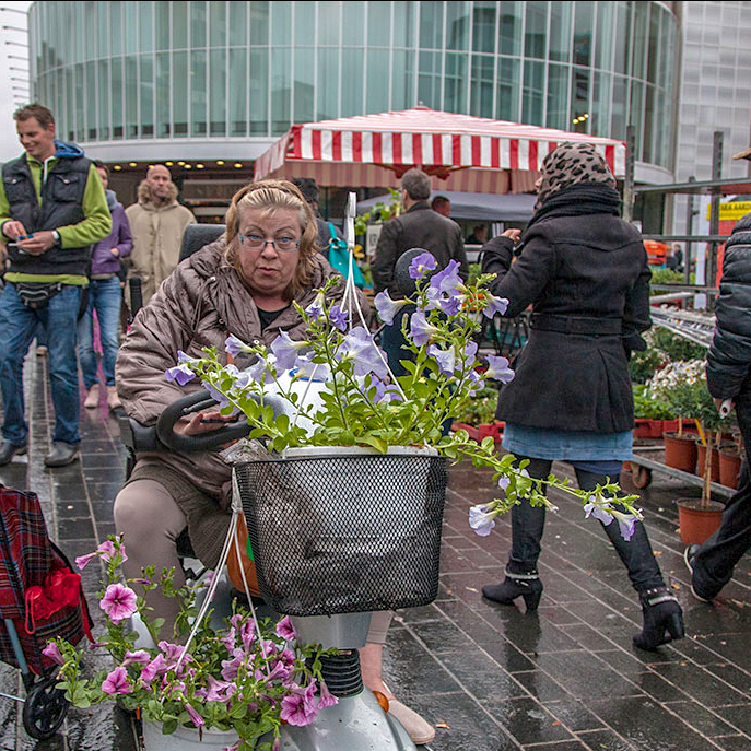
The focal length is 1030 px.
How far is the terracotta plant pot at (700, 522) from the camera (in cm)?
568.8
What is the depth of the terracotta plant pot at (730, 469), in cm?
650.4
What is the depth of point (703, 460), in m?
6.730
